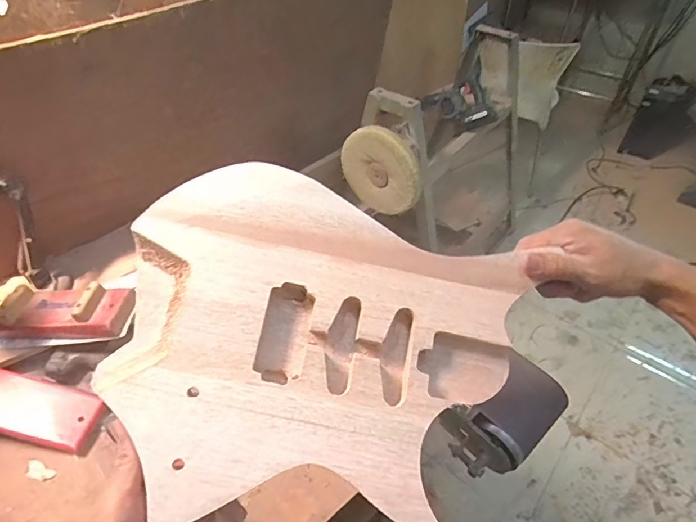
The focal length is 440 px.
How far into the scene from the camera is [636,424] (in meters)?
1.47

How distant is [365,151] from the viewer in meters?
1.22

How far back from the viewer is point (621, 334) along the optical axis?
1702 mm

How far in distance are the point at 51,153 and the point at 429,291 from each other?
0.86m

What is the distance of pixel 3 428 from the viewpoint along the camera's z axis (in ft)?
2.38

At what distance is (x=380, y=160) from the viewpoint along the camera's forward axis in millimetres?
1202

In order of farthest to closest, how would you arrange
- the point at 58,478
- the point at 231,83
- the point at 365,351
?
the point at 231,83
the point at 58,478
the point at 365,351

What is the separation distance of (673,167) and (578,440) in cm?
165.4

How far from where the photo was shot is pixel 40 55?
0.79 m

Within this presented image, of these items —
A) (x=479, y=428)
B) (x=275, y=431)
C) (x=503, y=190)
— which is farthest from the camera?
(x=503, y=190)

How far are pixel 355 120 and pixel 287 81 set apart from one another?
0.35 meters

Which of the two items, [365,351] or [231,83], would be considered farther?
[231,83]

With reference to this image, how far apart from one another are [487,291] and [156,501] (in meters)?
0.32

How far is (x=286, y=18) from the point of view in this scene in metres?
1.13

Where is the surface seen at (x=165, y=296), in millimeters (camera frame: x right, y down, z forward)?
(-158, 30, 377)

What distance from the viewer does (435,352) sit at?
15.53 inches

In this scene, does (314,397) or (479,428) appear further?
(479,428)

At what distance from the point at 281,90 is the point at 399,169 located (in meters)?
0.41

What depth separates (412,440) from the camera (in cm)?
35.8

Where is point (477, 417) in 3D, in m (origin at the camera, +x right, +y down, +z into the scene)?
(0.149, 0.181, 0.516)

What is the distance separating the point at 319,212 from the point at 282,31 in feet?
3.05

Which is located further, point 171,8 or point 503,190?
point 503,190

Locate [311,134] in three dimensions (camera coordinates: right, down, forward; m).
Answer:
(-0.120, -0.416, 1.452)
